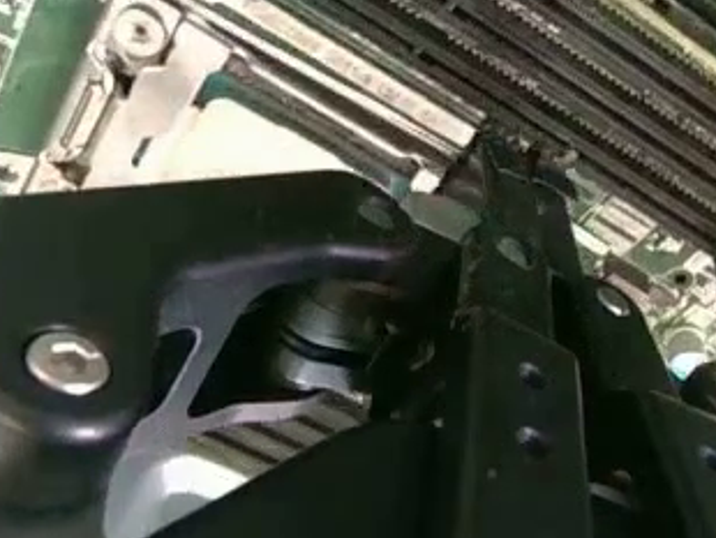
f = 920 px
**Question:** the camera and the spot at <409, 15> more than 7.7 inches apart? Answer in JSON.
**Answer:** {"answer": false}

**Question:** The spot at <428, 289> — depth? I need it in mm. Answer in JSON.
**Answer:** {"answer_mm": 113}

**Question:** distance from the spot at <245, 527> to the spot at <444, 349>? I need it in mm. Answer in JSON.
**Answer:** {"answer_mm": 37}

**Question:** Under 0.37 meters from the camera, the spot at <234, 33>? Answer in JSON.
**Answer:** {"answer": true}

